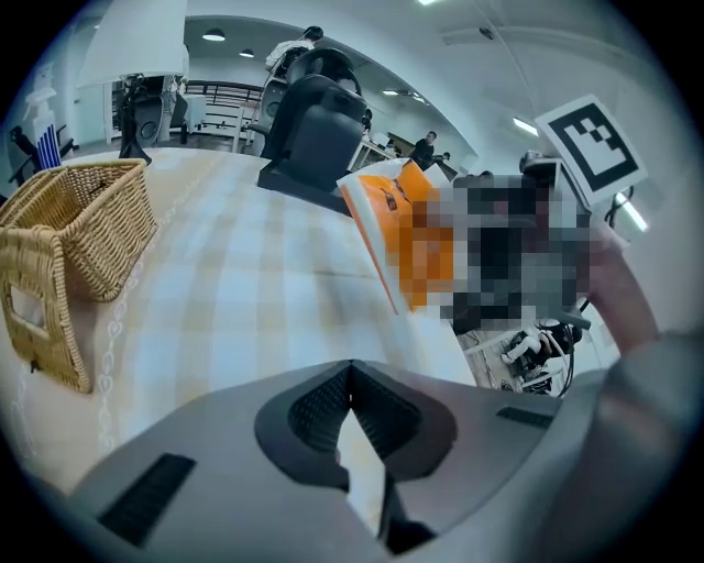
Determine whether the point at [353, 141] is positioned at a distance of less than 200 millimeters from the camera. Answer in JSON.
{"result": false}

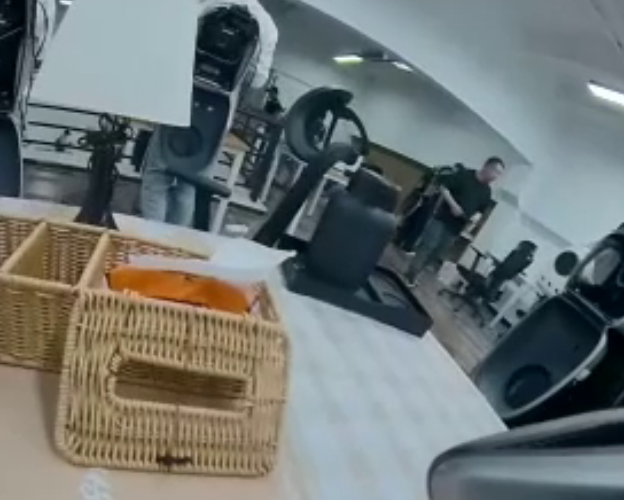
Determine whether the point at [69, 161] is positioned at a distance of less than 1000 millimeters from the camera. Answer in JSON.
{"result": false}

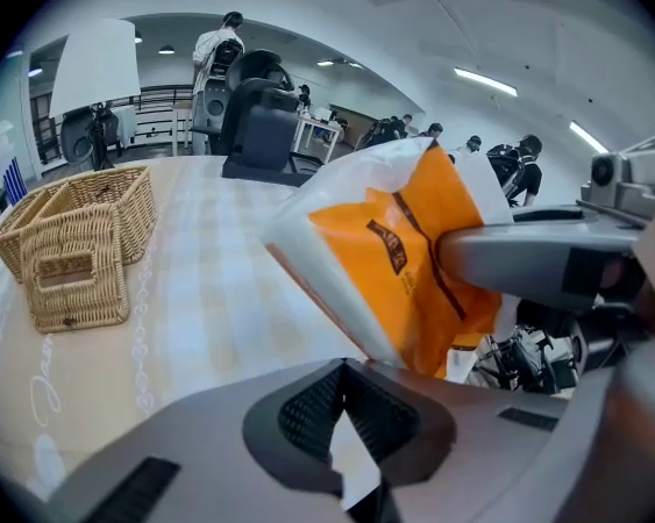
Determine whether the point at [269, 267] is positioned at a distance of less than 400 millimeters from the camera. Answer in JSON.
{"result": true}

